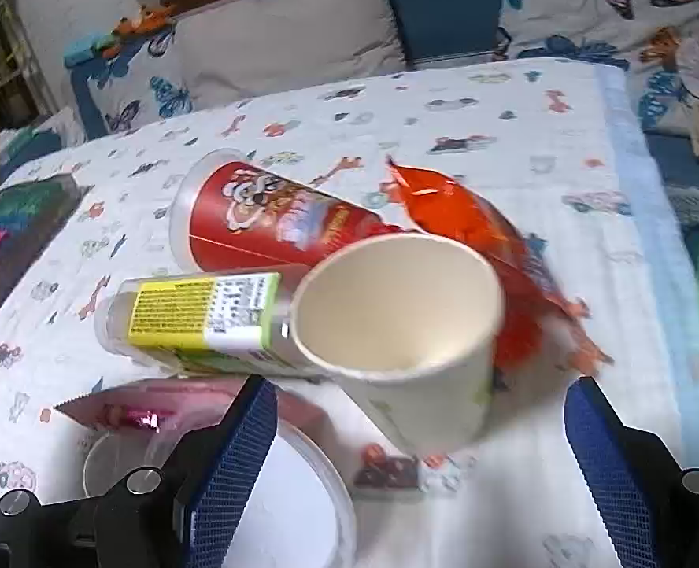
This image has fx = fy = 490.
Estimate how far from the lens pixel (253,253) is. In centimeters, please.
I'd say 26.8 centimeters.

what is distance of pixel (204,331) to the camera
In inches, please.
9.0 inches.

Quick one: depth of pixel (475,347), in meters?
I'd say 0.147 meters.

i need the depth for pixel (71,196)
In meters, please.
Somewhere near 0.539 meters.

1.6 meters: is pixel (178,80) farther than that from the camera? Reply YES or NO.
NO.

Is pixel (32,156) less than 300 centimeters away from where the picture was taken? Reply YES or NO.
YES.

